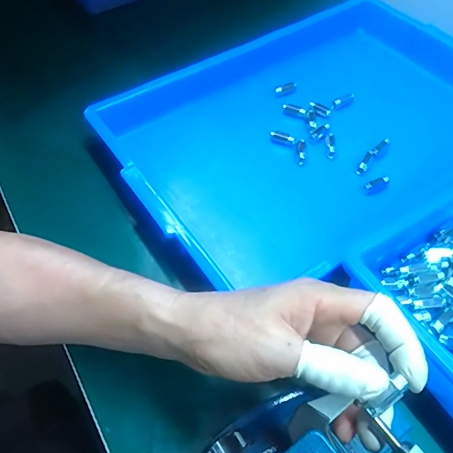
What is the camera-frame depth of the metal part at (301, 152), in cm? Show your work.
Edges: (301, 139), (300, 165)
Real span across the view ≈ 2.7 cm
Apparent span = √((301 − 300)² + (165 − 139)²) = 26 px
Focal length ≈ 410 px
Distance = focal length × real span / apparent span = 410 × 2.7 / 26 = 42.6 cm
